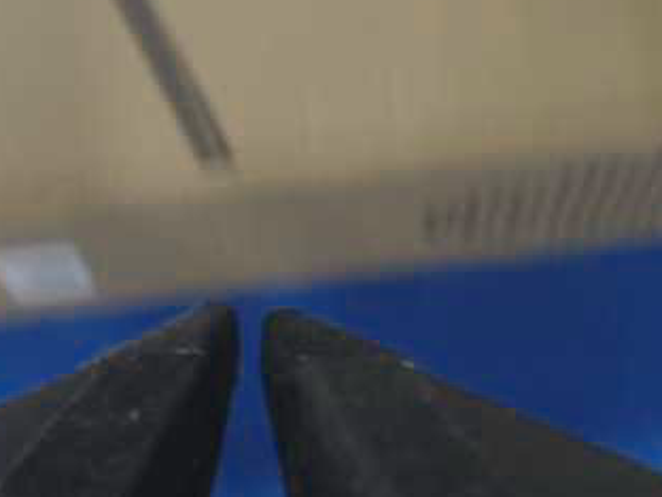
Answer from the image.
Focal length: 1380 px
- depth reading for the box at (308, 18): 30.5 centimetres
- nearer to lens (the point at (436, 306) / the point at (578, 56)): the point at (578, 56)
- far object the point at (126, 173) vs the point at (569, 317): the point at (569, 317)
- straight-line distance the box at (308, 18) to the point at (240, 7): 1.5 centimetres
